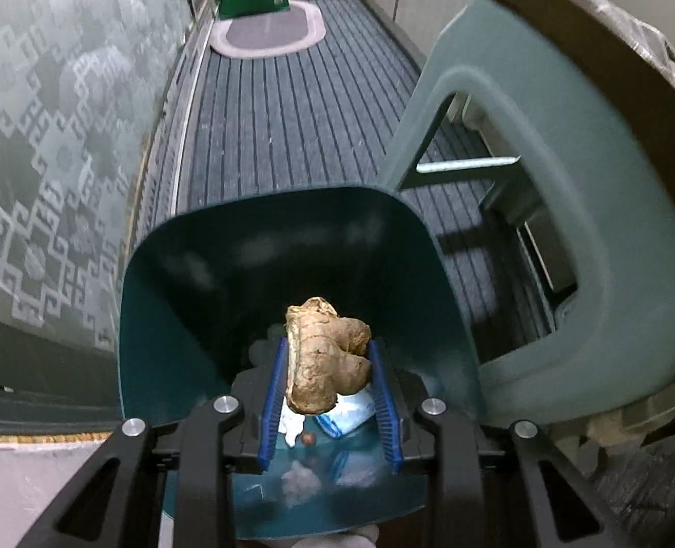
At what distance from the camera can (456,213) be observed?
56.6cm

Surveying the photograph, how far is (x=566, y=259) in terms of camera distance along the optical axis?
0.449 meters

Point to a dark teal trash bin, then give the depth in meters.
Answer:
[176, 315], 0.258 meters

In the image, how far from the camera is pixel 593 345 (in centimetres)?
11.0

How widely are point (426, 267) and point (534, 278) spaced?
1.433 ft

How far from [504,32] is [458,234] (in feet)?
1.502

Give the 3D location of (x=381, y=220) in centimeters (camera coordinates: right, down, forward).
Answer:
(3.5, -4.2, 24.8)

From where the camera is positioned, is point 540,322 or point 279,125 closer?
point 540,322

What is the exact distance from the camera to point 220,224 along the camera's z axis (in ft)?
0.743

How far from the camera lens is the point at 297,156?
0.591 m

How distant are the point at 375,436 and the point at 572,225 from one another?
1.234ft

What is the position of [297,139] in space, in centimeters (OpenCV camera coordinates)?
(-8.1, -27.8, 60.8)

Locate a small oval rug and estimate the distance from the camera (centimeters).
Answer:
[269, 30], 80.5 centimeters

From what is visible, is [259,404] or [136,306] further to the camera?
[136,306]

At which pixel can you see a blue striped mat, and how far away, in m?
[300,120], 0.630 m

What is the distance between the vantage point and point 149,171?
411 mm

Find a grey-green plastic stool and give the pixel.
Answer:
(561,244)

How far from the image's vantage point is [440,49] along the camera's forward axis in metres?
0.172

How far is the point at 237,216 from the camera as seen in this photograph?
0.743 ft

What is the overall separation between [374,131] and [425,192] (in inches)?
7.19

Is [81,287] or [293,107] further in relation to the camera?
[293,107]
